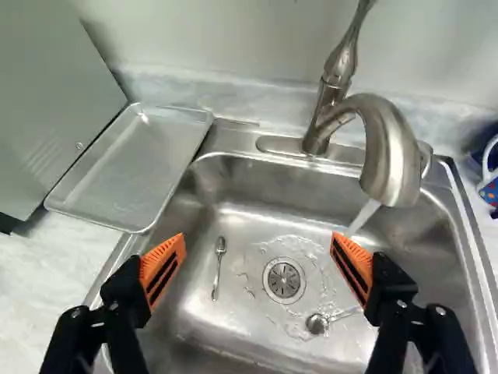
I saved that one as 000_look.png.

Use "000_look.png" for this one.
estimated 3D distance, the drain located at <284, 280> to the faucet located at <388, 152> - 42.2 cm
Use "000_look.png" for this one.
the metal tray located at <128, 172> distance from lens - 40.3 cm
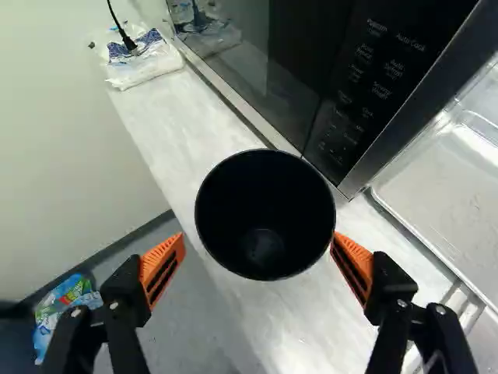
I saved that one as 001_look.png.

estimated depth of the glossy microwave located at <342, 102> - 16.6 cm
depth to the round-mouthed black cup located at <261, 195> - 19.4 cm
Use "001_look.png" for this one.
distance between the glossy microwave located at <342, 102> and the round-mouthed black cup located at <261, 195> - 11.4 cm
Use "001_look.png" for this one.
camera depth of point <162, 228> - 116.5 cm
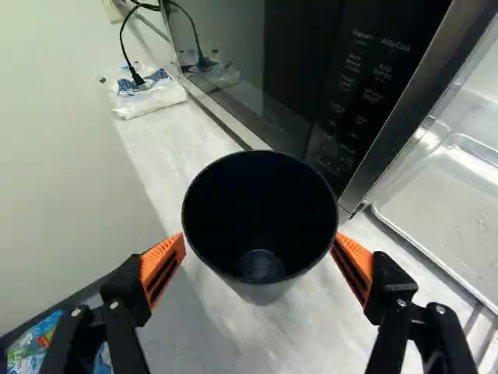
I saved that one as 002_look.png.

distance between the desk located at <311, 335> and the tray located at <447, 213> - 28.8 cm
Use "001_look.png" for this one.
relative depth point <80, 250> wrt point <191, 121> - 59.1 cm
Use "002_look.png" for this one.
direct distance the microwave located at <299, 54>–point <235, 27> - 11.0 cm
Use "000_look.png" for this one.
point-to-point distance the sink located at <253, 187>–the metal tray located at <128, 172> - 28.8 cm
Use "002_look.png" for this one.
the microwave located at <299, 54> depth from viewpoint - 17.1 cm
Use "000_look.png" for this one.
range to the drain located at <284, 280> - 49.3 cm
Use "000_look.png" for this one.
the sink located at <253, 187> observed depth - 49.8 cm
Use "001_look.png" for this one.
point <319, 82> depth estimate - 17.5 cm
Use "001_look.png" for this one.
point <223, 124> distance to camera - 37.9 cm
